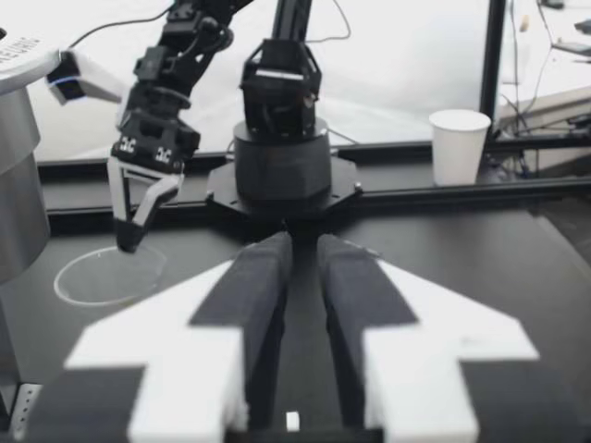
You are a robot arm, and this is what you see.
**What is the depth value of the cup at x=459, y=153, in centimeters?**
72.8

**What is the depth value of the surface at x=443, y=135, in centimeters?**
73.0

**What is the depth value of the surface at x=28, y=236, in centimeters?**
27.4

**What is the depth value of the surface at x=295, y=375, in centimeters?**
47.3

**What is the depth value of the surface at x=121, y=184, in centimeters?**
52.2

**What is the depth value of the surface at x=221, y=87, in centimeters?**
98.0

